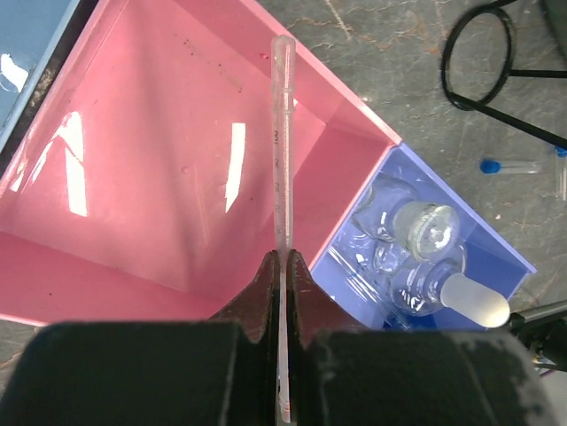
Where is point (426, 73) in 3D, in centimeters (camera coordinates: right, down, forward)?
(11.1, -11.3, 27.6)

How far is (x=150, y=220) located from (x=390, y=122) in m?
0.197

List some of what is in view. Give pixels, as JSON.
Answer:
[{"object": "thin clear graduated stick", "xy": [282, 152]}]

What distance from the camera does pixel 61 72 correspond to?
0.123 metres

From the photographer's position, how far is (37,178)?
0.623 ft

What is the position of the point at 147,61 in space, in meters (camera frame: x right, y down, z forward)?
(-0.078, -0.085, 0.192)

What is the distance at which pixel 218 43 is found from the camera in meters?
0.203

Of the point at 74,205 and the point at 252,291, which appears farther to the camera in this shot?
the point at 74,205

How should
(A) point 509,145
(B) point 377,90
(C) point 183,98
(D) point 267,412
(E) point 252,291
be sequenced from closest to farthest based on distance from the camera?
(D) point 267,412 → (E) point 252,291 → (C) point 183,98 → (B) point 377,90 → (A) point 509,145

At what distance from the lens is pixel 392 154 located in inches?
8.35

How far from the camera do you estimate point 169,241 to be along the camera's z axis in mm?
235

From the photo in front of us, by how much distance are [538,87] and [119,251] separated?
402mm

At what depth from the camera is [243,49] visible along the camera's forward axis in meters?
0.196

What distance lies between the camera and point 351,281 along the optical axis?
0.322 metres

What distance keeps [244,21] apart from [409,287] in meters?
0.232

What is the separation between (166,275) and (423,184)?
7.34 inches

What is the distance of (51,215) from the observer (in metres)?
0.199

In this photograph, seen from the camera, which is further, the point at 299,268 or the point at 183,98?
the point at 183,98
